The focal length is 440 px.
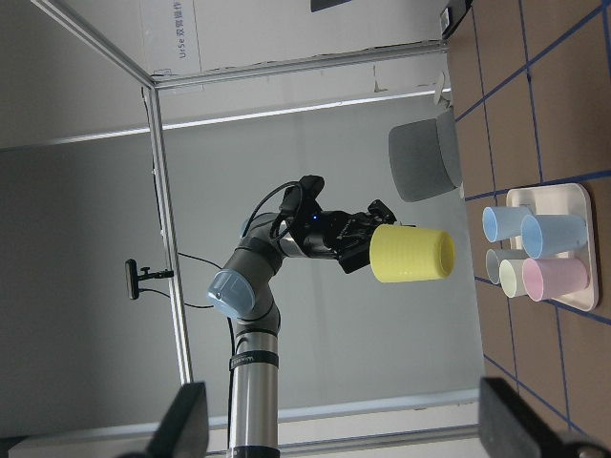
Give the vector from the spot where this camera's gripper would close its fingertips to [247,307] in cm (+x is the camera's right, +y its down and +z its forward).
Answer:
(-10.4, 6.5, 52.9)

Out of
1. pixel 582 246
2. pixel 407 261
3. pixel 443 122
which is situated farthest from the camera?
pixel 443 122

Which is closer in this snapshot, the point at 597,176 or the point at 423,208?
the point at 597,176

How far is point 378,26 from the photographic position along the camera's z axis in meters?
2.486

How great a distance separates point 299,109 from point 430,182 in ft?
2.910

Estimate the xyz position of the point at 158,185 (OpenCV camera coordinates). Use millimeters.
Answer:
(-451, -132, 1348)

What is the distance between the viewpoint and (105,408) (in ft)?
8.629

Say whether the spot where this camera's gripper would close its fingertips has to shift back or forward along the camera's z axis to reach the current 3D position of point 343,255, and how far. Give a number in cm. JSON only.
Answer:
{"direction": "forward", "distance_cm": 50.2}

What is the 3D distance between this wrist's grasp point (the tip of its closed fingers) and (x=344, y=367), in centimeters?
253.2

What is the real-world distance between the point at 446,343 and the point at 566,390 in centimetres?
173.3

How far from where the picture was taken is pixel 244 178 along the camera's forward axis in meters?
2.569

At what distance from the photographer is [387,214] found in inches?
26.95

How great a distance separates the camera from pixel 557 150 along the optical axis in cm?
80.3

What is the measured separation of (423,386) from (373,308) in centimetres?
53.7

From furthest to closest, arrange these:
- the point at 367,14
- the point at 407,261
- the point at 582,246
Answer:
1. the point at 367,14
2. the point at 582,246
3. the point at 407,261

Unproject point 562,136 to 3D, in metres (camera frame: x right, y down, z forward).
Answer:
(0.448, -0.162, 0.777)

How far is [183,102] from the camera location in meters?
2.558

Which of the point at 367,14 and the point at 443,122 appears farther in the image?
the point at 367,14

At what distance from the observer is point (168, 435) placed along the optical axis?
11.3 cm

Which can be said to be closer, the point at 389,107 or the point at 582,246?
the point at 582,246

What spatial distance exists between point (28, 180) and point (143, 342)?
3.815ft

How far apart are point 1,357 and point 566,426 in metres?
2.959

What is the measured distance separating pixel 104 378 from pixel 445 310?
6.667 feet

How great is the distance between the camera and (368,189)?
253.6cm

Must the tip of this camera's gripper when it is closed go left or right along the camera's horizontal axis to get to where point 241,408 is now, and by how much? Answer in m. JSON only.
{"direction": "left", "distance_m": 0.114}

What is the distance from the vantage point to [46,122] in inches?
101.10

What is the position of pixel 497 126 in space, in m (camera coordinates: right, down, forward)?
(0.448, -0.242, 1.044)
